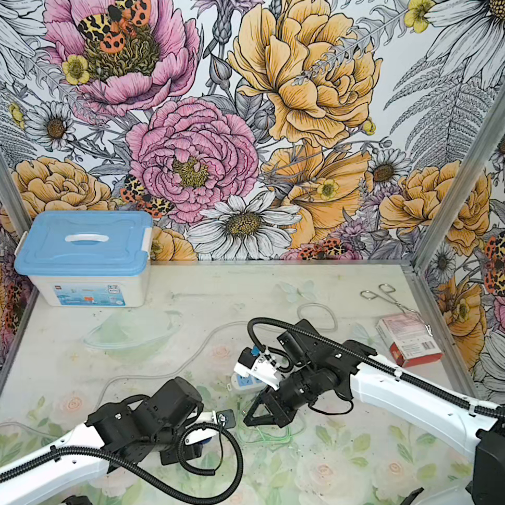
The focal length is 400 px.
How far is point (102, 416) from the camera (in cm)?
55.4
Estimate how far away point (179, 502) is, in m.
0.538
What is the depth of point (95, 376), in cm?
99.8
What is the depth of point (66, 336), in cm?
106.8
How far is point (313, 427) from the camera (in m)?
0.908
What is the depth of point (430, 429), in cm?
50.8
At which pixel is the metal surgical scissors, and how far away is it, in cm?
(387, 290), 117.1 cm
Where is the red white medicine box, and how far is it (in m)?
(410, 343), 1.002 m
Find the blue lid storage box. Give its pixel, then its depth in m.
(75, 271), 0.990 m
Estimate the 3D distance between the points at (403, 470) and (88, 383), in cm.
74.4
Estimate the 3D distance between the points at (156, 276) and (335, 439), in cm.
66.5
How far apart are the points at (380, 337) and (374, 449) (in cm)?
31.0
